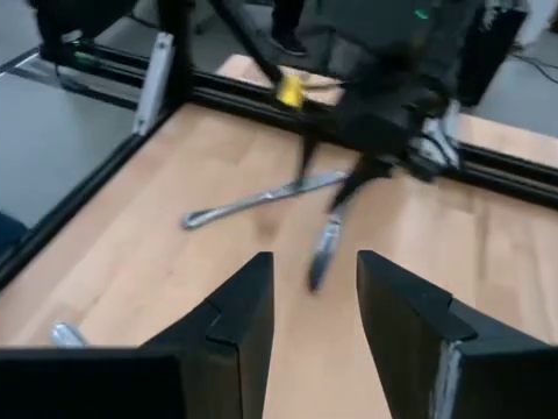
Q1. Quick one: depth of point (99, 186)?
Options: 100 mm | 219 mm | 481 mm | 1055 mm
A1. 481 mm

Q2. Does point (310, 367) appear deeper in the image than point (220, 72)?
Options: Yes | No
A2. No

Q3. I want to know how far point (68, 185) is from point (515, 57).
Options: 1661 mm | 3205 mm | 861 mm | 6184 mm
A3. 3205 mm

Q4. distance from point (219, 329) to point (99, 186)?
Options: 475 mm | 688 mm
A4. 475 mm

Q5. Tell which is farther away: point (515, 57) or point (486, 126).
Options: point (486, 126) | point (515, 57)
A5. point (515, 57)

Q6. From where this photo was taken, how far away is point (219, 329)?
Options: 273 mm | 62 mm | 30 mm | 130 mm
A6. 62 mm

